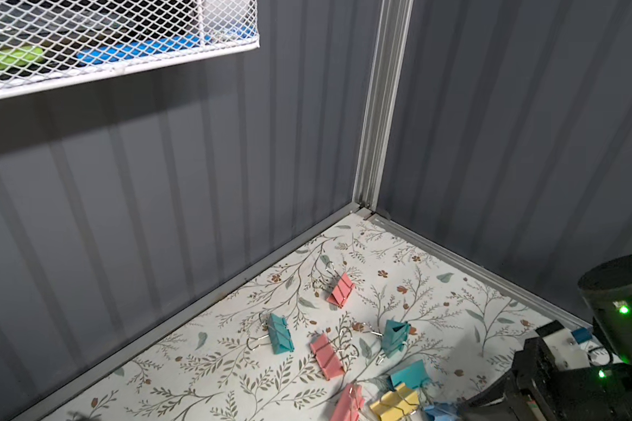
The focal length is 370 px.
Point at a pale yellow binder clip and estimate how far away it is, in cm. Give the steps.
Position in the image: (398, 401)
Edge pixels: (377, 416), (417, 391)
Apparent size = sqrt((417 - 377)^2 + (416 - 391)^2) = 47 px
Actual size ≈ 5.3 cm
Distance = focal length * actual size / apparent size = 370 * 5.3 / 47 = 41.7 cm
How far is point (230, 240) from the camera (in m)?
0.575
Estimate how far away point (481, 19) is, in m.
0.528
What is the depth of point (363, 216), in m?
0.744
